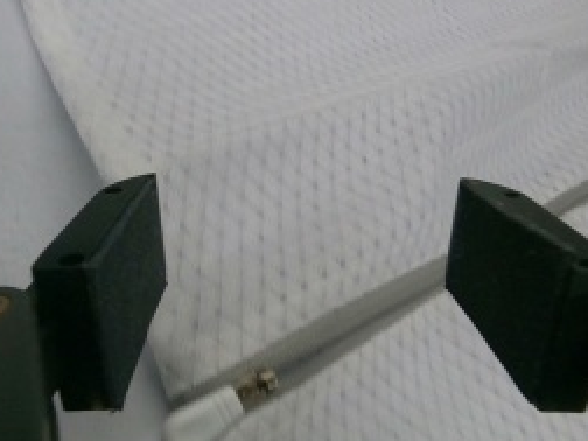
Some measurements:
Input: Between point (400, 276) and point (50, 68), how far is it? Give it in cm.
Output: Around 13.6 centimetres.
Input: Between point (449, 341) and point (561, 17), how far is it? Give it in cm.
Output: Around 23.2 centimetres.
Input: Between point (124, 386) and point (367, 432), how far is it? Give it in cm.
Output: Around 8.6 centimetres.
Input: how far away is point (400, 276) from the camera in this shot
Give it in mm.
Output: Somewhere near 174 millimetres.
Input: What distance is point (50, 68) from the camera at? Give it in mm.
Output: Roughly 165 millimetres from the viewpoint.
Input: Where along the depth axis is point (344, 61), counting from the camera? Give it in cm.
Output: Estimated at 21.8 centimetres.
